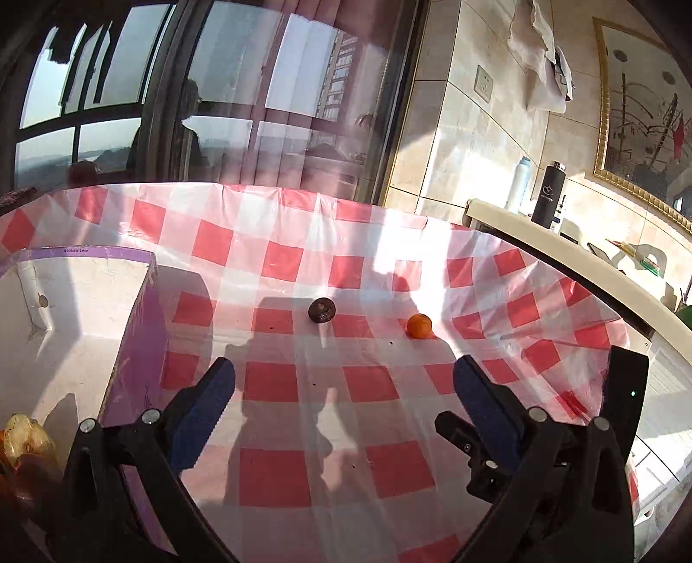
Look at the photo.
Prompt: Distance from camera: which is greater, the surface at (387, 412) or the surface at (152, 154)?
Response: The surface at (152, 154)

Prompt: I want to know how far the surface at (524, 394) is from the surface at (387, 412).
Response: Approx. 9.1 inches

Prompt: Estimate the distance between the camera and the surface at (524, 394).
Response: Approx. 12.1 inches

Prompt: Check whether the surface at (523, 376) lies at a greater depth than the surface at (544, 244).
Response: No

